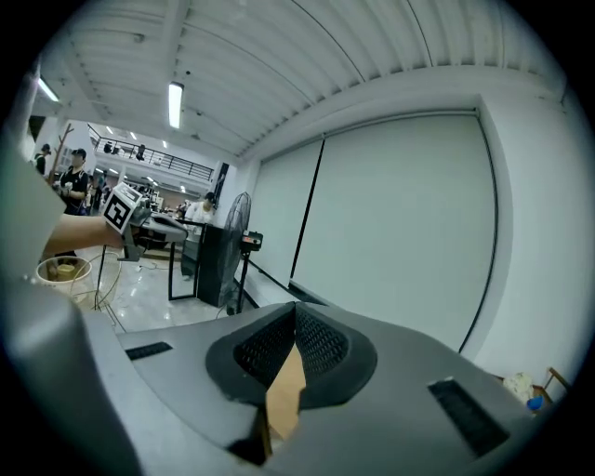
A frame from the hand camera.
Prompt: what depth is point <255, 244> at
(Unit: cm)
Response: 111.7 centimetres.

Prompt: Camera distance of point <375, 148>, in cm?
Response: 112.0 centimetres.

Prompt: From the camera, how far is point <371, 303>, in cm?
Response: 99.8 centimetres.

